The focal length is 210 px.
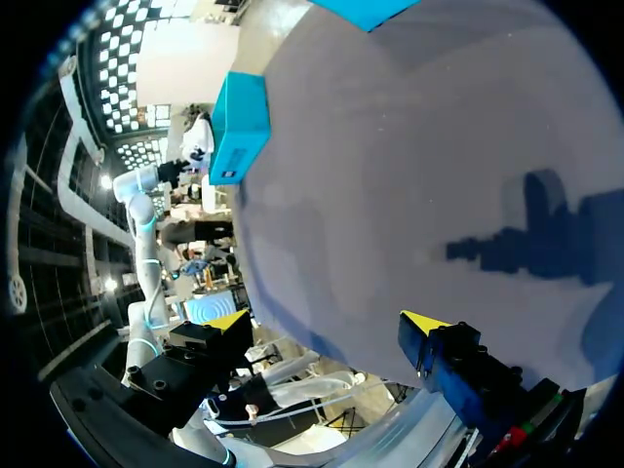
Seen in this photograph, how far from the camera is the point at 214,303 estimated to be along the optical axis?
291.8 cm

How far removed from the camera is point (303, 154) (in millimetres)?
428

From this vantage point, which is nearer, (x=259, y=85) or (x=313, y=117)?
(x=313, y=117)

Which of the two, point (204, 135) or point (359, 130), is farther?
point (204, 135)

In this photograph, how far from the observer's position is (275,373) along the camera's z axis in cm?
152.9

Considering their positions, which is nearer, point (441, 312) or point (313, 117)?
point (441, 312)

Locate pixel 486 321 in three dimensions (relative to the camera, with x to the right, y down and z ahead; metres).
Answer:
(0.205, 0.104, 0.187)

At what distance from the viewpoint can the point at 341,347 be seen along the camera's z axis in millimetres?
431

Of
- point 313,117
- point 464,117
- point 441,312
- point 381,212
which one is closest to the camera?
point 464,117

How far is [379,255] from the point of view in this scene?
0.316 metres

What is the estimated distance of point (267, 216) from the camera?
622 mm

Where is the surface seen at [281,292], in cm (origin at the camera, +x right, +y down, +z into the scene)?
(-14.2, 16.8, 63.2)

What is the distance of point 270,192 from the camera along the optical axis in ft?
1.904

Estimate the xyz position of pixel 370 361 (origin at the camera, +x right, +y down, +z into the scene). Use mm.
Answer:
(93, 250, 362)

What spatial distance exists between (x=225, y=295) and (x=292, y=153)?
3328 mm

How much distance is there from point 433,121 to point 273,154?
1.468 ft

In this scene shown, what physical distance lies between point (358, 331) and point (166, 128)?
8207 mm

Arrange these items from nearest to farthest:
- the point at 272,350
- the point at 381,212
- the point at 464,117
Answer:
1. the point at 464,117
2. the point at 381,212
3. the point at 272,350

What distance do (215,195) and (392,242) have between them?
2376 mm

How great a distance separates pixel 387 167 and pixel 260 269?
2.040 ft

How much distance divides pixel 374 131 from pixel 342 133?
7.3 centimetres

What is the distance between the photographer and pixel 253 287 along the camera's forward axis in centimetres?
88.3

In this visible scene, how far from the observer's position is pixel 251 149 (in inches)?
22.85
